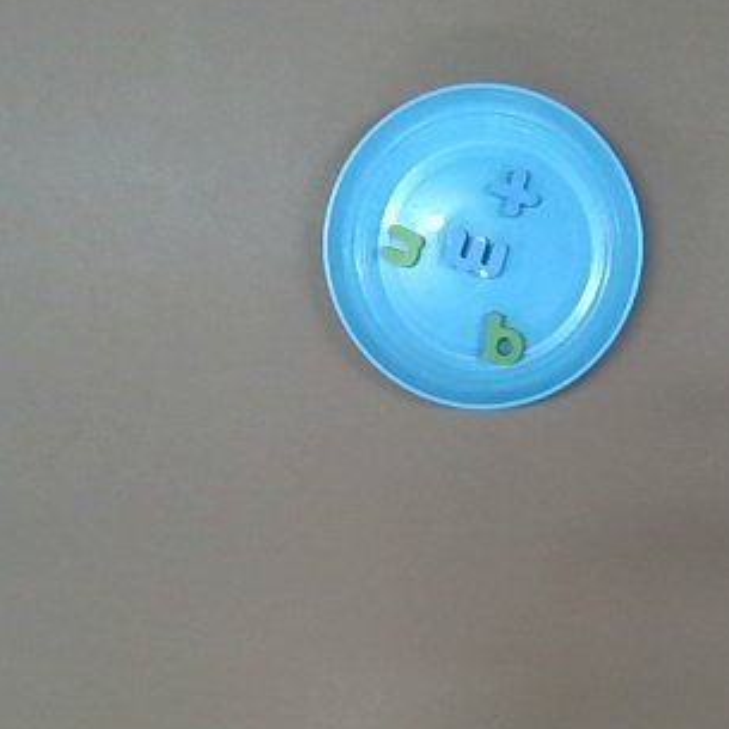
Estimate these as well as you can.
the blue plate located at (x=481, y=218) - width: 0.199 m
